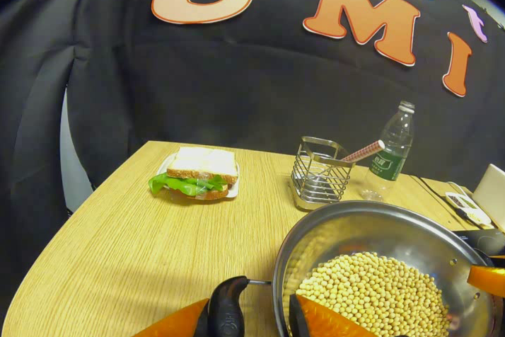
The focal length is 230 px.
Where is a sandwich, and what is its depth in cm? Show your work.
Location: (202, 173)
Edge pixels: (166, 168), (237, 178)
Apparent size = √((237 - 166)² + (178 - 168)²) = 72 px
Physical size ≈ 10.9 cm
Distance from the camera = focal length · physical size / apparent size = 230 · 10.9 / 72 = 34.8 cm
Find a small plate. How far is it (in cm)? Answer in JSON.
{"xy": [234, 189], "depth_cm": 36.9}
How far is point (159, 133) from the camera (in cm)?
63.8
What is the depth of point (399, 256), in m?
0.243
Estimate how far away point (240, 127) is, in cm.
61.9
